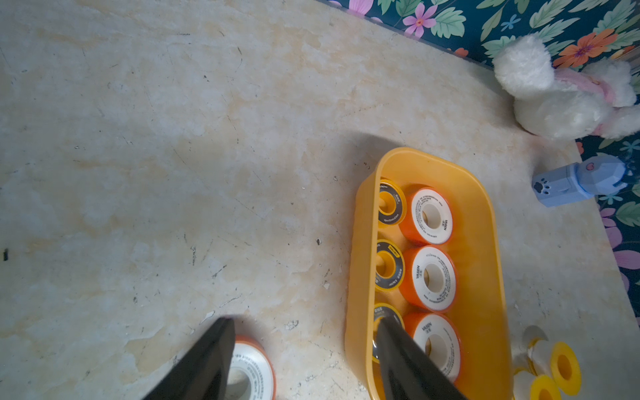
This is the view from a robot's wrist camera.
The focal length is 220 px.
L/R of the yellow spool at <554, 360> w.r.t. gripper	Right
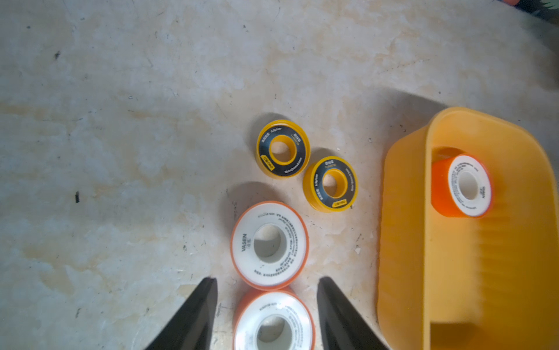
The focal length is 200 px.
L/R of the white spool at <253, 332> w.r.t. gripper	Left
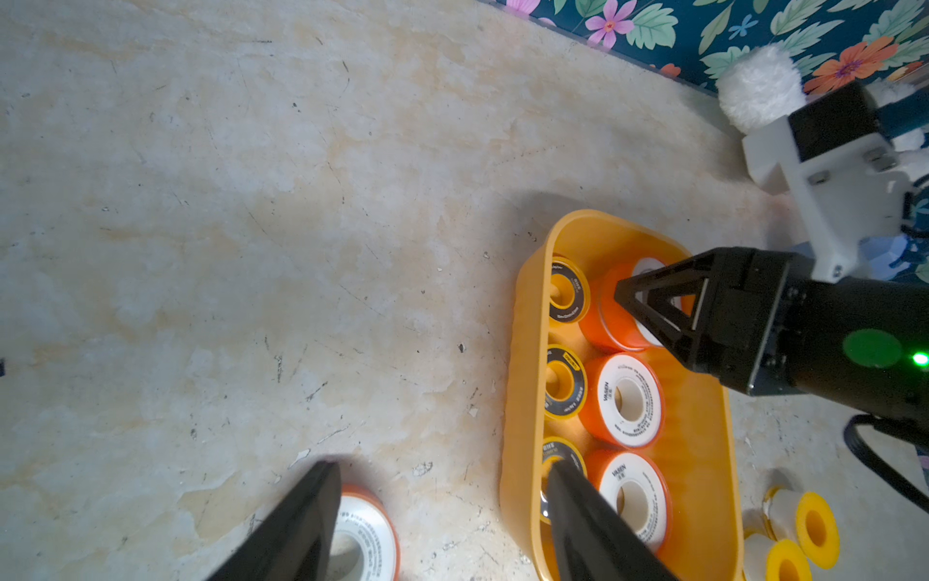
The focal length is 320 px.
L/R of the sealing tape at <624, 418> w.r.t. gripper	Right
